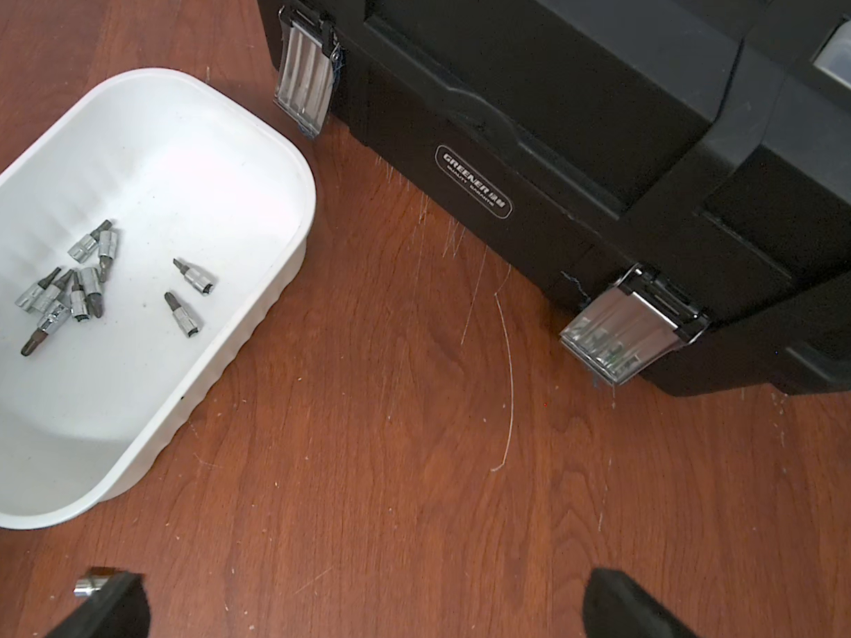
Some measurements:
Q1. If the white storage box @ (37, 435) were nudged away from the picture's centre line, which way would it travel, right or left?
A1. left

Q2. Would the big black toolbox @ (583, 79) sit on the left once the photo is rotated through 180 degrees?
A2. yes

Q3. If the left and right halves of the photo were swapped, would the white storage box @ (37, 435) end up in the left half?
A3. no

